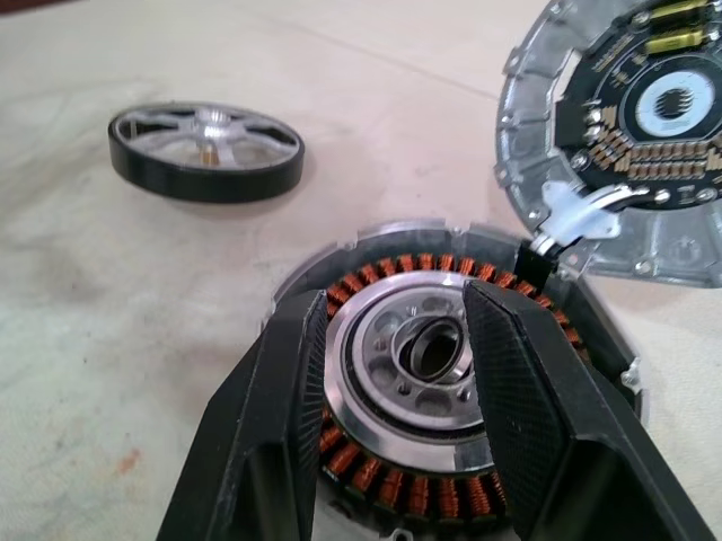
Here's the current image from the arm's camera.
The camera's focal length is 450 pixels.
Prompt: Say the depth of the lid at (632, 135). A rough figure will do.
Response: The lid at (632, 135) sits about 11 cm away.

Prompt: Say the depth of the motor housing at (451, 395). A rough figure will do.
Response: The motor housing at (451, 395) sits about 11 cm away.

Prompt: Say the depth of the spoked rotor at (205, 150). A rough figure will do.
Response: The spoked rotor at (205, 150) sits about 20 cm away.

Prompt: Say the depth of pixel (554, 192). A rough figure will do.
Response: Pixel (554, 192) sits about 12 cm away.

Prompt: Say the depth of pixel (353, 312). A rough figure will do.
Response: Pixel (353, 312) sits about 12 cm away.

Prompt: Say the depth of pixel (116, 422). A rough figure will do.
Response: Pixel (116, 422) sits about 12 cm away.

